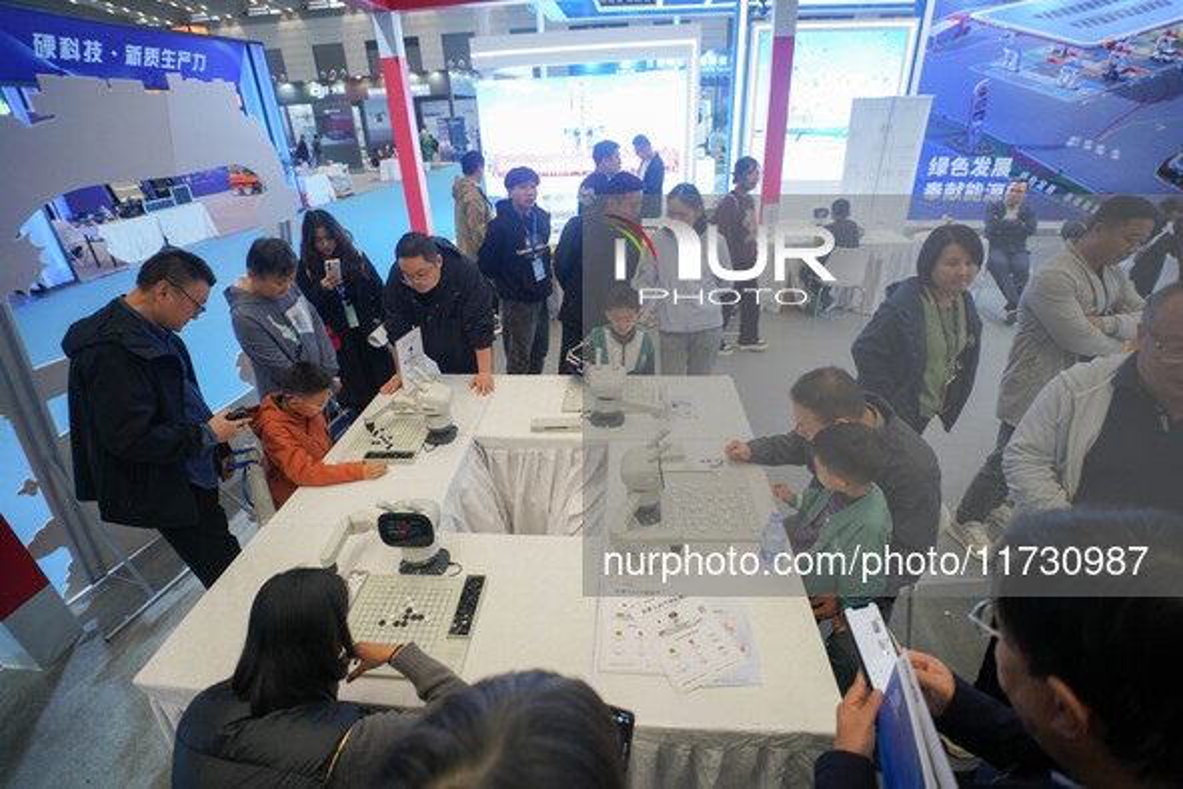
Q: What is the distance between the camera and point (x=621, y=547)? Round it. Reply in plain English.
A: Roughly 2.8 meters.
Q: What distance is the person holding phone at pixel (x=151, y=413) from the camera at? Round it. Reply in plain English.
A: 3.1 meters.
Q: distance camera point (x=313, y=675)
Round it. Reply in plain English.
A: Approximately 2.1 meters.
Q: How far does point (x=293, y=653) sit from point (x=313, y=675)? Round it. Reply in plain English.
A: Looks like 0.1 meters.
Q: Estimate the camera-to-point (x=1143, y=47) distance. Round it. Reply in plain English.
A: 2.4 meters, roughly.
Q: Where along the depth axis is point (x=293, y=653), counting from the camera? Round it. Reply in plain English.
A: Roughly 2.1 meters.
